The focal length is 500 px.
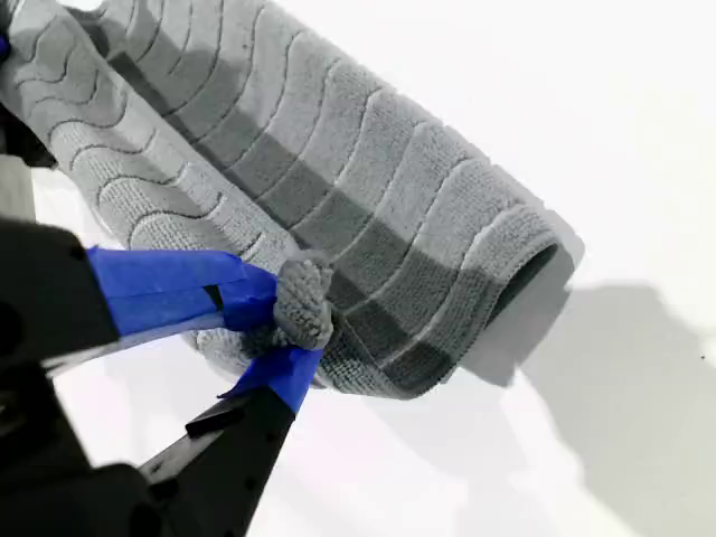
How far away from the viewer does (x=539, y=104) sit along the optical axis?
0.583 feet

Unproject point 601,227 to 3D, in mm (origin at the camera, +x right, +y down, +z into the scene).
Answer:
(81, -14, 172)

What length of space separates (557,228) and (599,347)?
0.044 meters

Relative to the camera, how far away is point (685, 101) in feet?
0.497

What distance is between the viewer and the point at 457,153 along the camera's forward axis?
0.185m

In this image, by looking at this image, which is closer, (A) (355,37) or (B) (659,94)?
(B) (659,94)

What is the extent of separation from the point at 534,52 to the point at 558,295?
0.086 metres

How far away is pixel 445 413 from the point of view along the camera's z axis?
0.227 meters

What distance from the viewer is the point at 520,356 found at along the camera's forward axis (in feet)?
0.653

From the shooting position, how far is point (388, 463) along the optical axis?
254mm

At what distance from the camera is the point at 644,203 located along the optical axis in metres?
0.163

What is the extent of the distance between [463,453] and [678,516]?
3.22 inches

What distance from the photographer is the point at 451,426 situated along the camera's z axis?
8.88 inches

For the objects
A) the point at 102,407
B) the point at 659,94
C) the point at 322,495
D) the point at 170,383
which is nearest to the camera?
the point at 659,94

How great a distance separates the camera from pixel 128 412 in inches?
16.83

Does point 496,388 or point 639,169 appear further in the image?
point 496,388

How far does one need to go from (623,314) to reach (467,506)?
11.3cm

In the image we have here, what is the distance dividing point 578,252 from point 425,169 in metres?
0.062

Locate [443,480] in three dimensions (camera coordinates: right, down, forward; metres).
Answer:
(0.037, 0.098, 0.234)

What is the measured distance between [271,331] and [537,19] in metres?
0.138

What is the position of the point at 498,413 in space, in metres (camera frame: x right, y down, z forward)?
(0.056, 0.060, 0.210)

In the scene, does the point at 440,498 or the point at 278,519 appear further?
the point at 278,519

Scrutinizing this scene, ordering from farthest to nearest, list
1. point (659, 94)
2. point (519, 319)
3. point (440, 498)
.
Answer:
point (440, 498) → point (519, 319) → point (659, 94)
